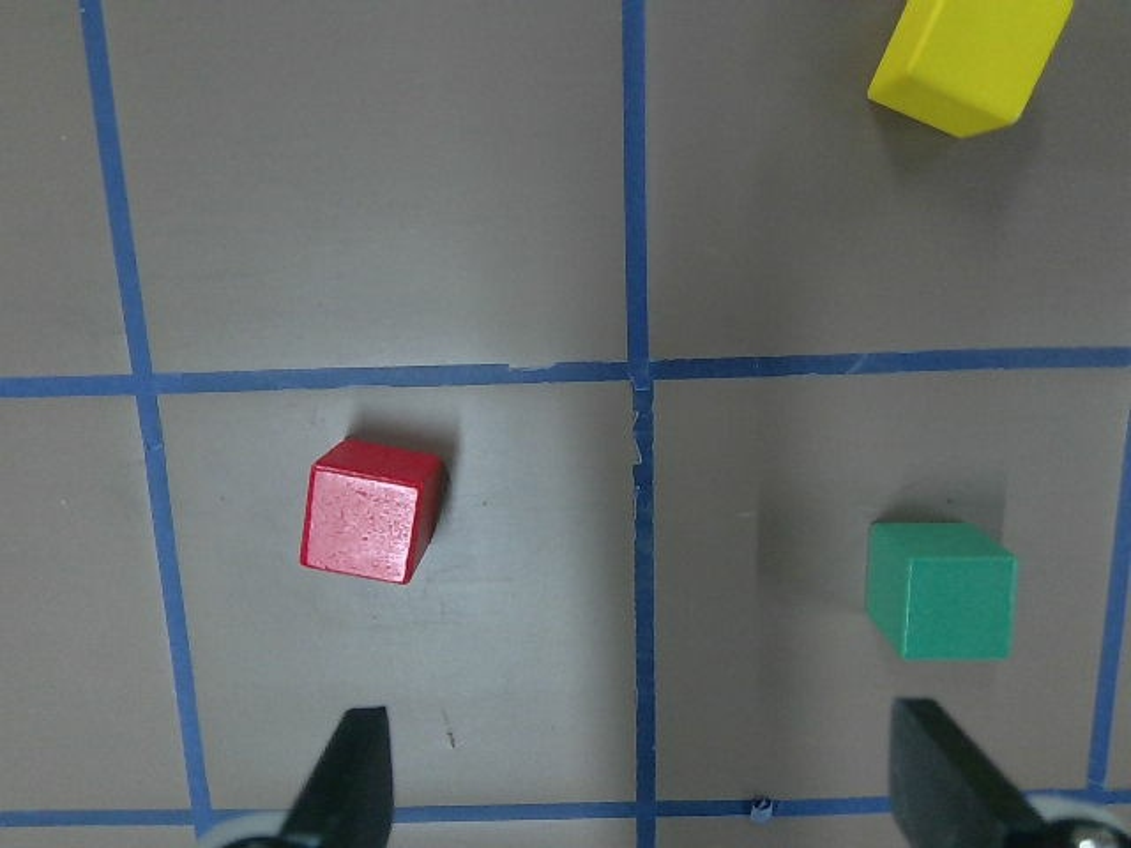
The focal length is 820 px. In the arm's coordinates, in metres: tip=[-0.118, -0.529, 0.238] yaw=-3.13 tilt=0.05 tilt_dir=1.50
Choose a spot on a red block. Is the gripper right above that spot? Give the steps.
Red block: at (375, 493)
Where the gripper would land: (601, 463)
Gap right in the picture ≈ -0.098 m
Gap up in the picture ≈ 0.000 m
Picture right, in the arm's axes = (cos(yaw), sin(yaw)) = (cos(-3.13), sin(-3.13)) = (-1.000, -0.012)
Picture up, in the arm's axes = (-sin(yaw), cos(yaw)) = (0.012, -1.000)
Move = gap right * picture right + gap up * picture up = -0.098 * (-1.000, -0.012) + 0.000 * (0.012, -1.000) = (0.098, 0.001) m
Target = tip + move = (-0.118, -0.529) + (0.098, 0.001) = (-0.020, -0.528) m
Length of the move = sqrt(0.098^2 + 0.001^2) = 0.098 m
Lined up (within 0.02 m)? 0.098 >= 0.02, so no
